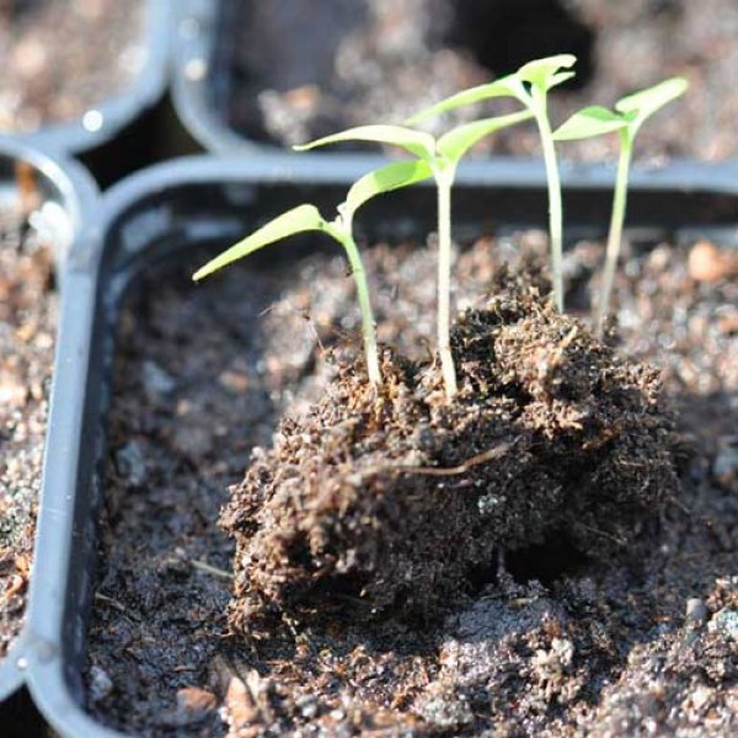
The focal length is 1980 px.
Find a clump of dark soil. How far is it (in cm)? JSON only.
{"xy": [453, 469], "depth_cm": 22.5}
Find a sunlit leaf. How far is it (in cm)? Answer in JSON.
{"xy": [380, 137], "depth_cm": 22.0}
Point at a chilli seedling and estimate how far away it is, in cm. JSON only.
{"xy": [444, 177], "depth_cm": 22.3}
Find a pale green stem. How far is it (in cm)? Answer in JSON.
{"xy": [444, 274], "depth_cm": 23.0}
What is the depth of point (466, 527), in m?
0.233
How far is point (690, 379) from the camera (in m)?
0.270
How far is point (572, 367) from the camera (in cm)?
23.1
